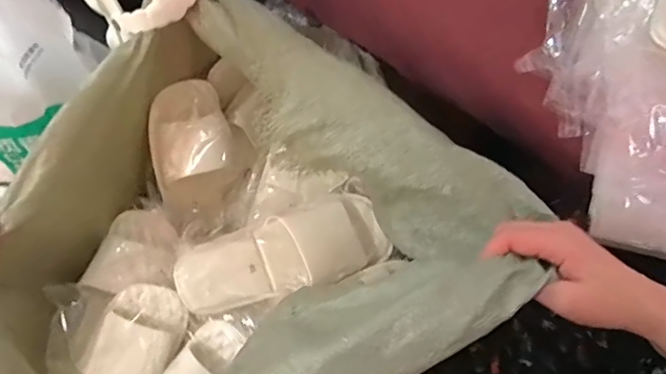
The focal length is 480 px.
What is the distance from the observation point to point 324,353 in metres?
0.369

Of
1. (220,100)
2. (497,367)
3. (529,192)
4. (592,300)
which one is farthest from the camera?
(220,100)

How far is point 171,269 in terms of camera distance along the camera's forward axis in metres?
0.615

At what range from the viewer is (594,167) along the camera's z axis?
0.484 metres

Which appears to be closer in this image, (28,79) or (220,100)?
(28,79)

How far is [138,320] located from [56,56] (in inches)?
13.51

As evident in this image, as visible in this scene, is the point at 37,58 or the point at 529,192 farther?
the point at 37,58

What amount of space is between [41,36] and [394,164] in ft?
1.477

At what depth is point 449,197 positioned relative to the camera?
0.494 metres

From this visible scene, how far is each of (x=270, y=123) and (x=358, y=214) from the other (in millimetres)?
180

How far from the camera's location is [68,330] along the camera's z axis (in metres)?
0.530

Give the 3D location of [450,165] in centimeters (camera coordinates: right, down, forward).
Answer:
(12.1, -2.2, 49.7)

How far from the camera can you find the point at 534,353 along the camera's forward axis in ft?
1.750

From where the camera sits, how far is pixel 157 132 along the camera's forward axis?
66.1cm

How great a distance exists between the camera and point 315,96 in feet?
1.720

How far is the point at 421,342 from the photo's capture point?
359 millimetres

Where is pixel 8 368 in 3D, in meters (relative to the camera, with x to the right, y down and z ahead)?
(-0.321, 0.180, 0.478)

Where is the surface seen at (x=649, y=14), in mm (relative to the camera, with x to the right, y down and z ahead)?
(331, -180, 504)

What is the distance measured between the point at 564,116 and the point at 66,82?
1.941ft

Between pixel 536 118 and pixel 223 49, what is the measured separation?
0.370m

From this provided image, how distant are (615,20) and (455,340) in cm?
39.9

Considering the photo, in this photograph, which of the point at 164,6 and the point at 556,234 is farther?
the point at 164,6

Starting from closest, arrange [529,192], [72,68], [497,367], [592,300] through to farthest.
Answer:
[592,300] → [529,192] → [497,367] → [72,68]
